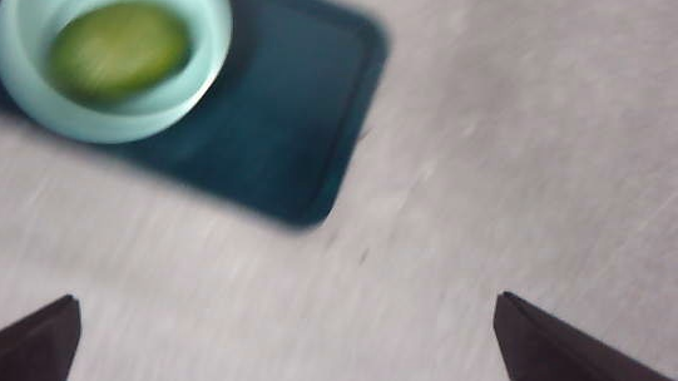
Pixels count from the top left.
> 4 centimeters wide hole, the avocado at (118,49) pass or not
No
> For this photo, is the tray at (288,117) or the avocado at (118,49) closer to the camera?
The avocado
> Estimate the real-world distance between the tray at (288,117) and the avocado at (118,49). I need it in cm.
12 centimeters
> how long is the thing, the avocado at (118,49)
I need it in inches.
3 inches
